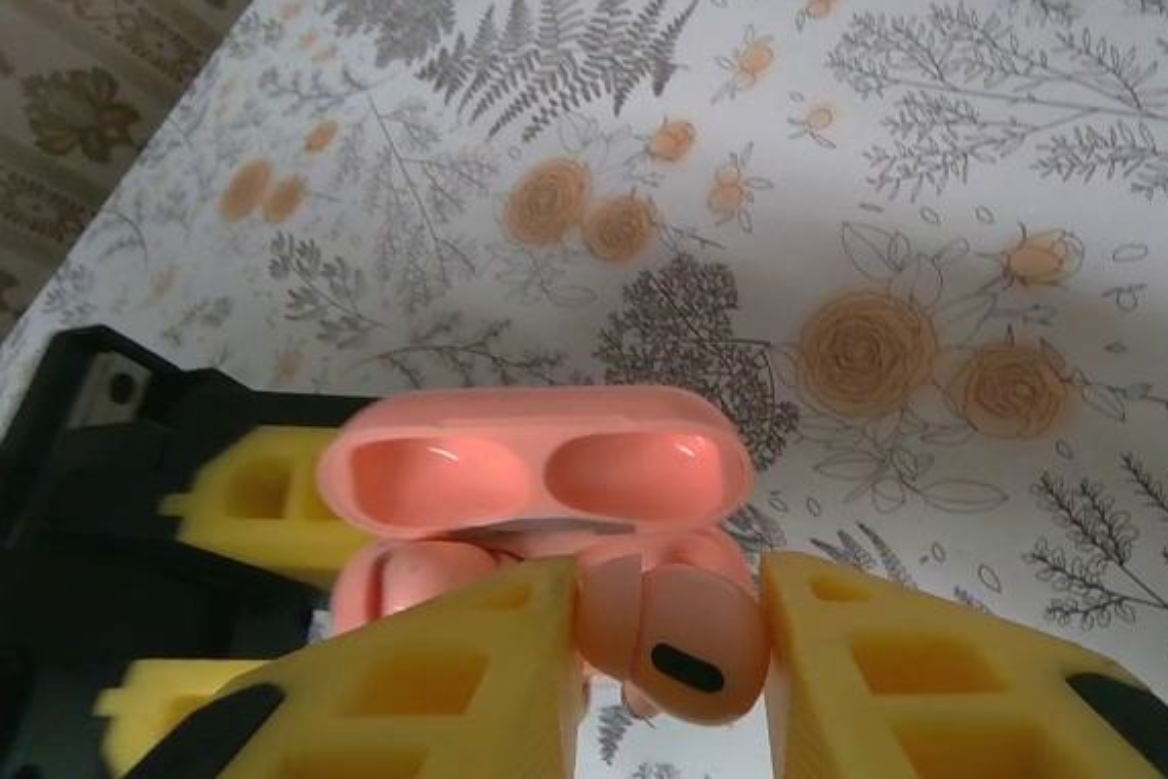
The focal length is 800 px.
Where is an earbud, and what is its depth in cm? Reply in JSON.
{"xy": [671, 630], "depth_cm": 8.3}
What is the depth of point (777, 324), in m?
0.251
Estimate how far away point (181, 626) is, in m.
0.135
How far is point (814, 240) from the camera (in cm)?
25.8
